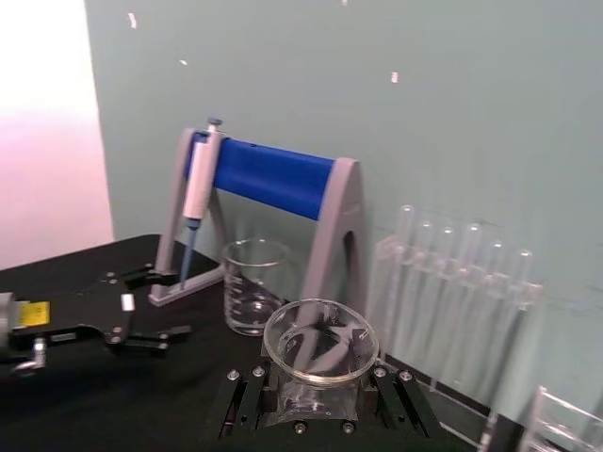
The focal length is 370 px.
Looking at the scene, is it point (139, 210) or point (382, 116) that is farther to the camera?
point (139, 210)

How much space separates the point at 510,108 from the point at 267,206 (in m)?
0.376

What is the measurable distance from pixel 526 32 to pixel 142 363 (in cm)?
54.6

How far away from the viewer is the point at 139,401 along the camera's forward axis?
0.407 meters

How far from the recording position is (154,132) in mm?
797

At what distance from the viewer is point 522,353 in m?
0.399

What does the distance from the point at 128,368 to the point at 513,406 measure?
1.493 feet

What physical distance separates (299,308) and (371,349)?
0.035 meters

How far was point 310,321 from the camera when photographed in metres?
0.165

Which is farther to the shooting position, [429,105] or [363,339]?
[429,105]

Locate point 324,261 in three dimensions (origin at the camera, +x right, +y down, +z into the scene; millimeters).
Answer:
(27, 37, 395)

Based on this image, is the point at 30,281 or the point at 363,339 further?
the point at 30,281

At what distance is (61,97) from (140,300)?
0.616 m

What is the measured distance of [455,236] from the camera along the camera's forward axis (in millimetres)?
362

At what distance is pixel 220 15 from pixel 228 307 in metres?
0.455

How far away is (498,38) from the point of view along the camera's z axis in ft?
1.135

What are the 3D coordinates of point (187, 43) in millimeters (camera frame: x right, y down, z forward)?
(-199, -325, 656)

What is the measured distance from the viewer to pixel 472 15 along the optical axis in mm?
356

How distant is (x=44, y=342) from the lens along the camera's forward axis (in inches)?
12.66

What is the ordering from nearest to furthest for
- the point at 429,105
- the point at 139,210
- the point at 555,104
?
the point at 555,104 < the point at 429,105 < the point at 139,210

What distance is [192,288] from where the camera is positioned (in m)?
0.625

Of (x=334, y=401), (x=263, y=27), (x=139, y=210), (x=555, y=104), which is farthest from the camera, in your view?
(x=139, y=210)

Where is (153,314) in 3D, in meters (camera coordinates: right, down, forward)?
(-0.221, 0.134, 0.559)
